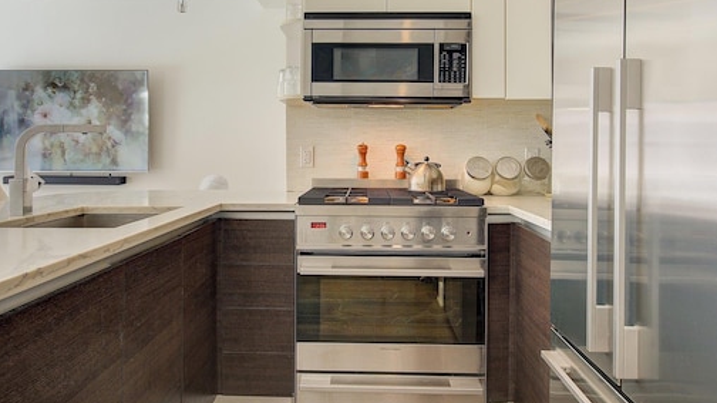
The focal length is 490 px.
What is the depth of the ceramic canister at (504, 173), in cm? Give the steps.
Endpoints: (506, 156), (506, 196)
Physical span ≈ 20.3 cm
Apparent span = 196 − 156 = 40 px
Distance from the camera = focal length × physical span / apparent span = 490 × 20.3 / 40 = 248.7 cm
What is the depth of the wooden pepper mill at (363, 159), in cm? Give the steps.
Endpoints: (362, 143), (363, 179)
Physical span ≈ 19.1 cm
Apparent span = √((363 − 362)² + (179 − 143)²) = 36 px
Distance from the camera = focal length × physical span / apparent span = 490 × 19.1 / 36 = 260.0 cm
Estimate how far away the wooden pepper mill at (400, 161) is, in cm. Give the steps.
Endpoints: (400, 143), (400, 179)
Physical span ≈ 18.9 cm
Apparent span = 179 − 143 = 36 px
Distance from the camera = focal length × physical span / apparent span = 490 × 18.9 / 36 = 257.2 cm
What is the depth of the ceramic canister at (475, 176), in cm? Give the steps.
Endpoints: (478, 155), (478, 195)
Physical span ≈ 20.4 cm
Apparent span = 195 − 155 = 40 px
Distance from the camera = focal length × physical span / apparent span = 490 × 20.4 / 40 = 249.9 cm
